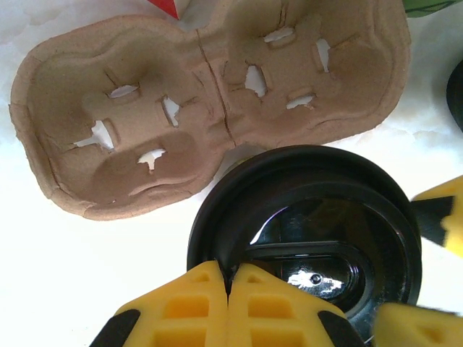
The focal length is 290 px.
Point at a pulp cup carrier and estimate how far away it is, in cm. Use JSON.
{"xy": [145, 144], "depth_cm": 19.8}
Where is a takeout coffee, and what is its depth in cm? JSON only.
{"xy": [307, 217], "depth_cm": 9.6}
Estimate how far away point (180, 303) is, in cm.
7.2
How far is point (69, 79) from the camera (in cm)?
15.6
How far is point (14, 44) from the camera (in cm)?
18.4
